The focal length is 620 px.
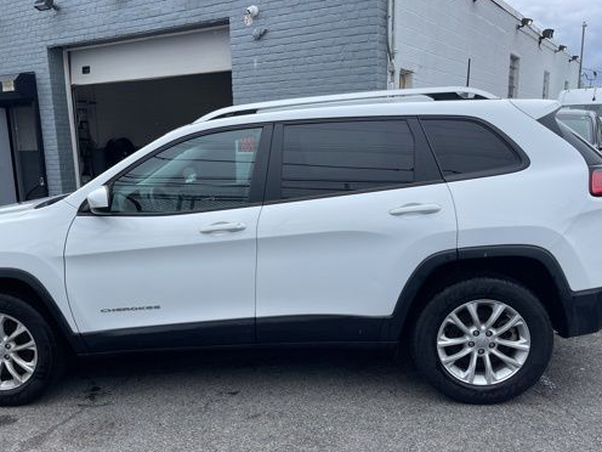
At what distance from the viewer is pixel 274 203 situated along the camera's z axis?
3813 mm

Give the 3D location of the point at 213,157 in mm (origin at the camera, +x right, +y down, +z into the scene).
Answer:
(-568, -442, 3975)

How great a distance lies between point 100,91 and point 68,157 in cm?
395

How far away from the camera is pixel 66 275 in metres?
3.81

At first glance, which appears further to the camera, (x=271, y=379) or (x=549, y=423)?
(x=271, y=379)

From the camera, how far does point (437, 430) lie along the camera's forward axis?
140 inches

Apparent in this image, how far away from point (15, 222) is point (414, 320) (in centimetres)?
261

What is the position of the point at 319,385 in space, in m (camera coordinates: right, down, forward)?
(0.13, 1.10, 4.21)

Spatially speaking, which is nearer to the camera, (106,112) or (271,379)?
(271,379)

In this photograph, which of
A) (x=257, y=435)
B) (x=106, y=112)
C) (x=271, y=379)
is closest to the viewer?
(x=257, y=435)

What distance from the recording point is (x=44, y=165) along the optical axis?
11.3 metres

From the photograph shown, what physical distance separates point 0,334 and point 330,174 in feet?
7.85

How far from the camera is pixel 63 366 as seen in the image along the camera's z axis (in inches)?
160

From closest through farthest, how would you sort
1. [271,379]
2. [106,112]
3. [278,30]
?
[271,379], [278,30], [106,112]

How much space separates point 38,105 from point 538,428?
10219 millimetres

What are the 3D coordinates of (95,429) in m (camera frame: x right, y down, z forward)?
(-1.25, 1.24, 3.66)

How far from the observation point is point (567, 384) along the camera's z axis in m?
4.20

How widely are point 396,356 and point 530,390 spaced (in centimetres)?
102

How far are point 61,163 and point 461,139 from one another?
352 inches

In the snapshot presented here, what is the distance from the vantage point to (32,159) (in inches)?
460

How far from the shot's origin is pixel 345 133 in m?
3.95

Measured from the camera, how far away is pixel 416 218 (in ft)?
12.2
